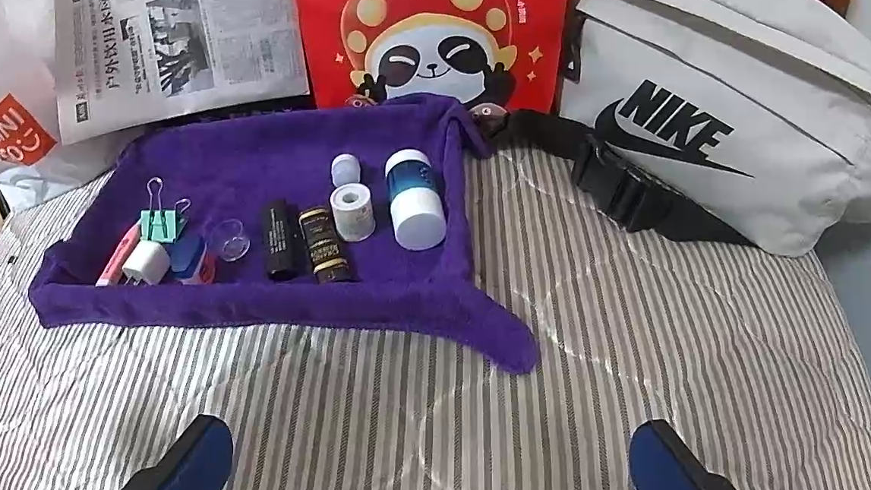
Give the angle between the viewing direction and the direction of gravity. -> 44 deg
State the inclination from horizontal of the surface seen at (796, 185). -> 89 deg
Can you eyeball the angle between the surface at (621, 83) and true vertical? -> 10 deg
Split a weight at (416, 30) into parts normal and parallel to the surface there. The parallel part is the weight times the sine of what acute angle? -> 85 deg
